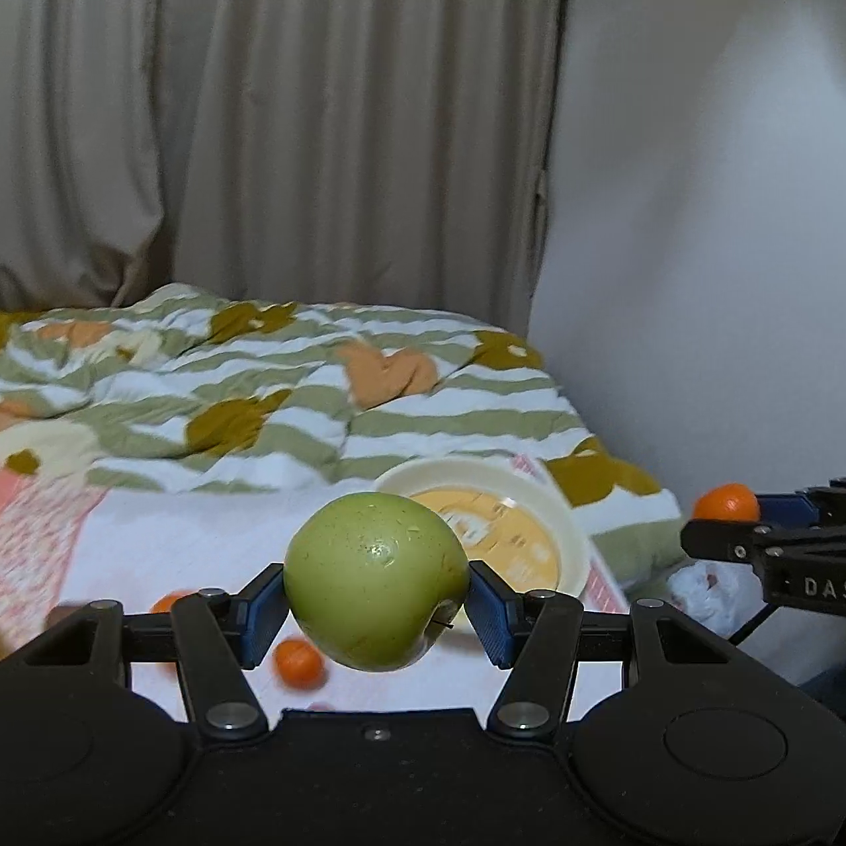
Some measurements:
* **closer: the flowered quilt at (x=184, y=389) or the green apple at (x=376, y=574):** the green apple
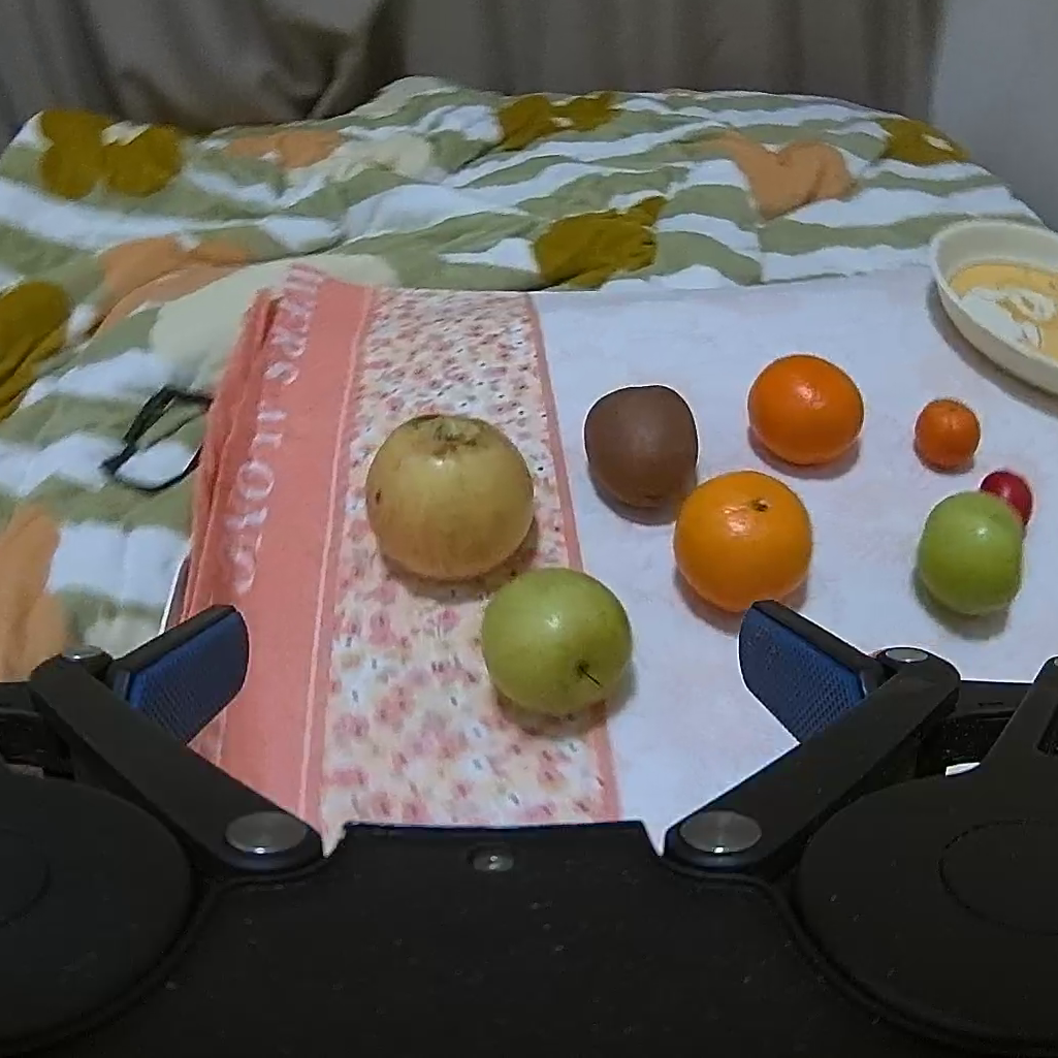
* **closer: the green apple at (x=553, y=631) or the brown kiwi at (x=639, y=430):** the green apple
